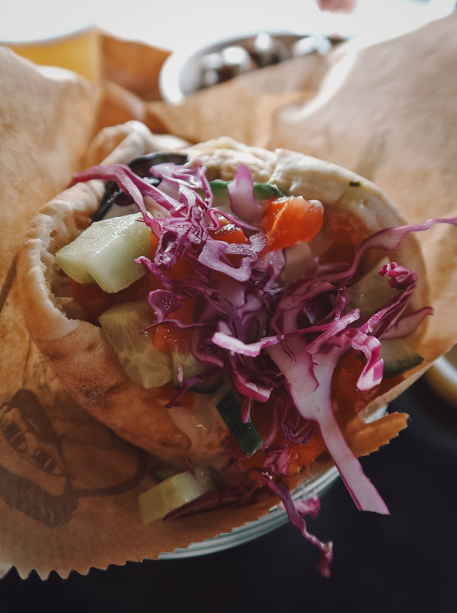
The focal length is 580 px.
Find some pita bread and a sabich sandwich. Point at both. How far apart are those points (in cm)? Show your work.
Pita bread: pixel (88, 342), depth ≈ 16.9 cm
Sabich sandwich: pixel (230, 316), depth ≈ 16.6 cm
Gap in the image plane ≈ 4.2 cm
Depth gap = 16.9 - 16.6 = 0.3 cm
Straight-line distance = √(gap in the image plane² + depth gap²) = √(4.2² + 0.3²) = 4.2 cm
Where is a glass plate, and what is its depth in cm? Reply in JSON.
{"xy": [266, 520], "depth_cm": 18.2}
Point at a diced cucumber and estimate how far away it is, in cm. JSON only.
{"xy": [107, 253], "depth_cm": 16.0}
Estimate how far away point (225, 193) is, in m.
0.18
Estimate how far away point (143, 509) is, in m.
0.18
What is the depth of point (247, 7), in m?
0.41
